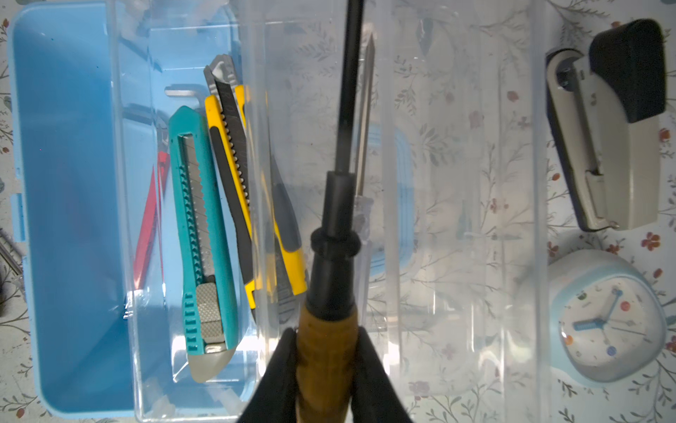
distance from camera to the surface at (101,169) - 214 millimeters
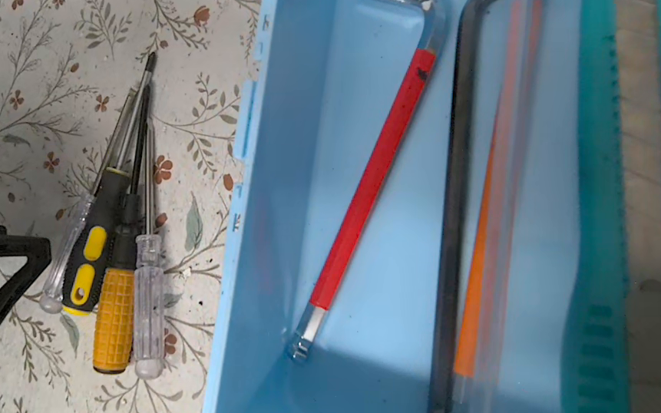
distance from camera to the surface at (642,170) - 159 millimeters
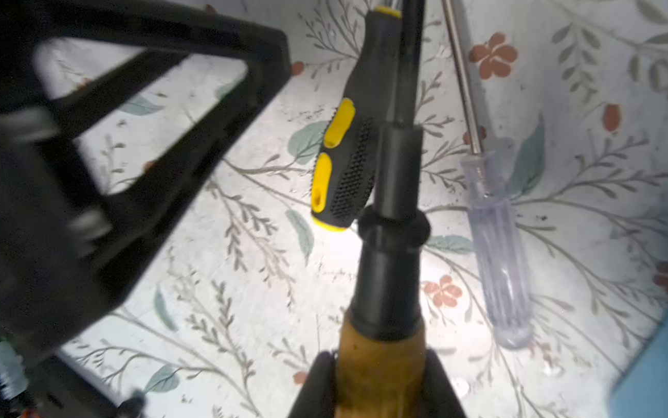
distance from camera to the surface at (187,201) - 96 millimeters
